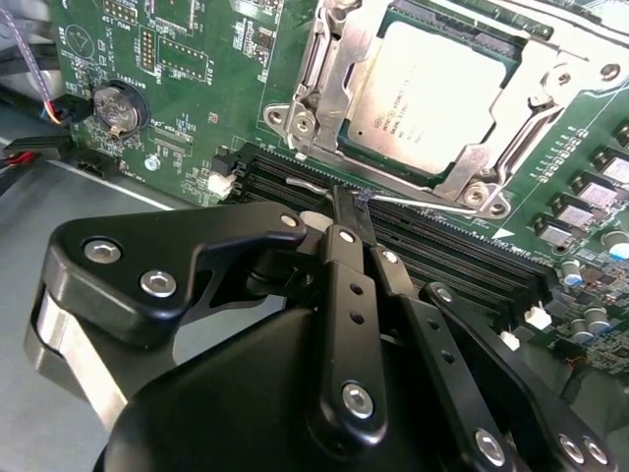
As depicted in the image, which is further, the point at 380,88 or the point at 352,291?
the point at 380,88

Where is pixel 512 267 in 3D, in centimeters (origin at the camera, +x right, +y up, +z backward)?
(8.6, -1.5, -16.6)

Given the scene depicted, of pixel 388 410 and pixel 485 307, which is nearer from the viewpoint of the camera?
pixel 388 410

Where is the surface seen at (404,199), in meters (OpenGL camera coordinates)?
(0.038, 0.014, -0.160)

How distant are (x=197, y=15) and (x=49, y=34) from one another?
76 millimetres

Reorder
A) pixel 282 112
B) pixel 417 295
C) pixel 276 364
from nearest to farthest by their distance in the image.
pixel 276 364, pixel 417 295, pixel 282 112

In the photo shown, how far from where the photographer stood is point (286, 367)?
0.237 feet

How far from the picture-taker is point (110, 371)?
64 mm

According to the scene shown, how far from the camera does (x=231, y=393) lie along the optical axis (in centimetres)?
6.2

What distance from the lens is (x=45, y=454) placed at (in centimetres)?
11.2

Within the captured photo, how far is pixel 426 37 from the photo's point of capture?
115 millimetres

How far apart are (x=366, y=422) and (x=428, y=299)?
2.46 inches

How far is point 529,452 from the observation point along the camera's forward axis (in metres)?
0.078

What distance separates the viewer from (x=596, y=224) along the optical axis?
0.145 metres

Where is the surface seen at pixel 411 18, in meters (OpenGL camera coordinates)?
(0.029, 0.065, -0.115)

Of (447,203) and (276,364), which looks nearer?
(276,364)

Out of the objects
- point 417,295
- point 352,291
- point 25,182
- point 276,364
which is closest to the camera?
point 276,364

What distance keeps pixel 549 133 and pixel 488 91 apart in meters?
0.029

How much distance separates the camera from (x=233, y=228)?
0.320ft

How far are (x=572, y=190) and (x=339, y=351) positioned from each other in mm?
117

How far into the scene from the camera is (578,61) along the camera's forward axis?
111mm

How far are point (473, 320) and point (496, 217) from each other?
0.194ft

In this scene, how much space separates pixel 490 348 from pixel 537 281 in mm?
81
